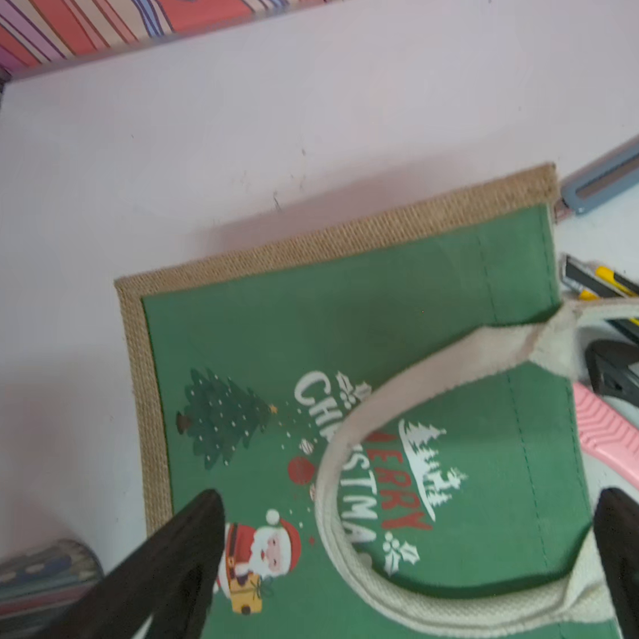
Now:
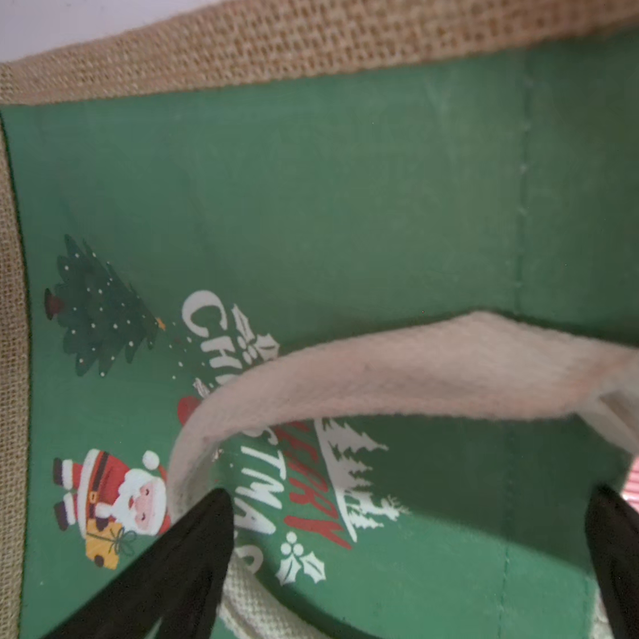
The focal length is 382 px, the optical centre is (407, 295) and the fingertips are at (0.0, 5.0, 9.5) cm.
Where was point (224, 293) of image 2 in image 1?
[327, 368]
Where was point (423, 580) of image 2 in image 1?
[487, 534]
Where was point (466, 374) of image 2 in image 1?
[480, 357]
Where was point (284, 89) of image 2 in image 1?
[369, 254]
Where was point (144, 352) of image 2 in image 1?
[258, 436]
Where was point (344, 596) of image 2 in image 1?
[436, 565]
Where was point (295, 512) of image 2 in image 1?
[388, 516]
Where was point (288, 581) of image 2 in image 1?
[394, 571]
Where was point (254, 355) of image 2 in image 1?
[353, 401]
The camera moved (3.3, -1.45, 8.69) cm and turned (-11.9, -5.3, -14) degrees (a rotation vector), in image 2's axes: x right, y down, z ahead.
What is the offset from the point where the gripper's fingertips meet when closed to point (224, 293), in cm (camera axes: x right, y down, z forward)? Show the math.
In image 1: (327, 368)
Lens distortion: small
Corrected for the turn = (327, 368) rotated by (11.9, 5.3, 14) degrees = (359, 271)
Parallax in x = 359 - 224 = 135 px
Pixels from centre = 359 - 407 = -48 px
Depth = (focal length × move right - pixels from centre × move ahead) / parallax = (382 × 3.3 - (-48) × 8.69) / 135 = (1260.6 - (-417.12)) / 135 = 1677.72 / 135 = 12.4 cm
Right of the camera = (x - centre x) × depth / focal length = (224 - 407) × 12.4 / 382 = -5.9 cm
Down from the camera = (y - centre y) × depth / focal length = (293 - 295) × 12.4 / 382 = -0.1 cm
Offset = (right, down, depth) - fingertips = (-5.9, -0.1, 12.4) - (0.0, 5.0, 9.5) = (-5.9, -5.1, 2.9) cm
Between the fingers? no
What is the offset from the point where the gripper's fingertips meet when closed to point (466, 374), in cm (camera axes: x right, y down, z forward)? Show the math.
In image 1: (480, 357)
Lens distortion: small
Corrected for the turn = (480, 357) rotated by (11.9, 5.3, 14) degrees = (508, 298)
Parallax in y = 298 - 374 = -76 px
Pixels from centre = 298 - 295 = 3 px
Depth = (focal length × move down - pixels from centre × move ahead) / parallax = (382 × (-1.45) - 3 × 8.69) / (-76) = (-553.9 - 26.07) / (-76) = -579.97 / (-76) = 7.6 cm
Right of the camera = (x - centre x) × depth / focal length = (466 - 407) × 7.6 / 382 = 1.2 cm
Down from the camera = (y - centre y) × depth / focal length = (374 - 295) × 7.6 / 382 = 1.6 cm
Offset = (right, down, depth) - fingertips = (1.2, 1.6, 7.6) - (0.0, 5.0, 9.5) = (1.2, -3.4, -1.9) cm
Between the fingers? no
